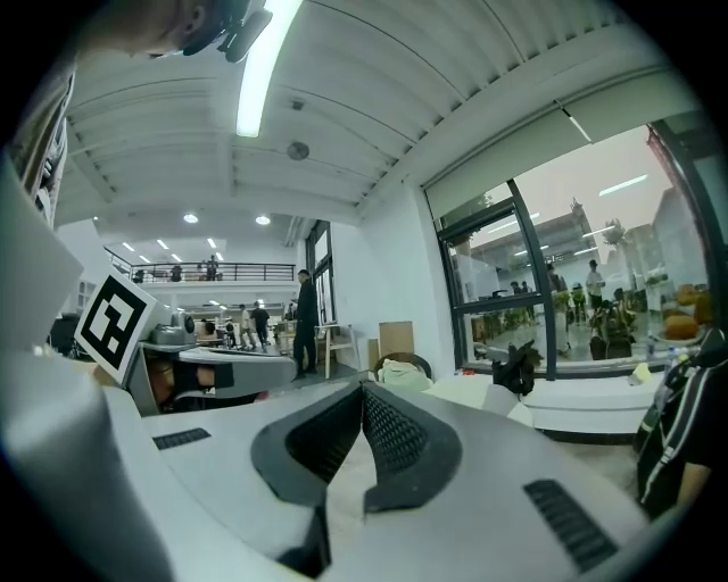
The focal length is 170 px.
**For this image, is the camera closer to the spot at pixel (364, 314) or not, when compared with the spot at pixel (374, 423)?**
No.

**Depth estimate for the spot at pixel (364, 335), please. In cm, please. A rough figure will do.**
Around 273 cm.

**The spot at pixel (352, 316) or the spot at pixel (495, 163), which one's closer?**
Should be the spot at pixel (495, 163).

